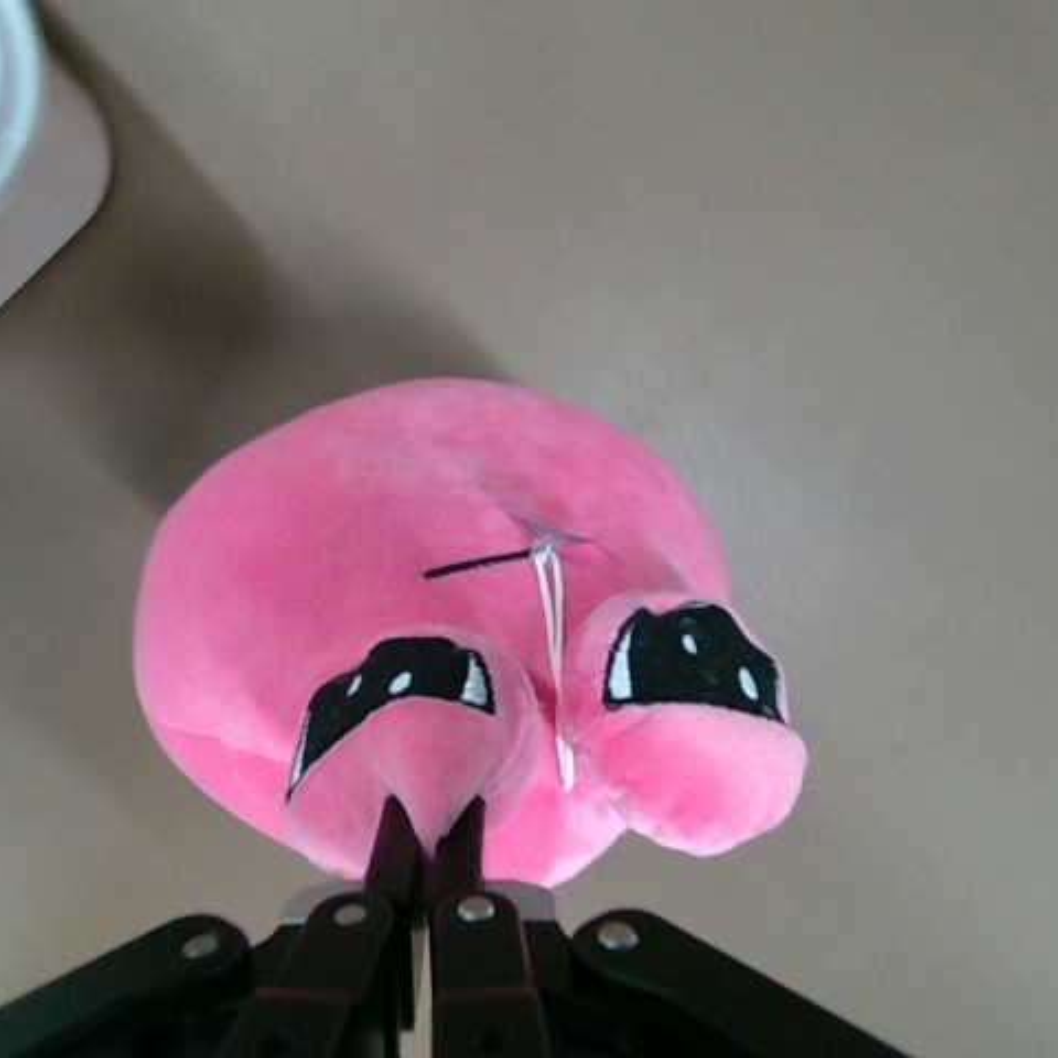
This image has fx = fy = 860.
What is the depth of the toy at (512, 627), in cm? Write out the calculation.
Actual size: about 17.8 cm
Edge pixels: (142, 698), (727, 586)
Size in pixels = sqrt((727 - 142)^2 + (698 - 586)^2) = 596 px
Depth = focal length * actual size / size in pixels = 860 * 17.8 / 596 = 25.7 cm
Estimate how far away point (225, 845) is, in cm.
51.4
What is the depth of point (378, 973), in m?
0.106
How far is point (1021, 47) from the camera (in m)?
0.422
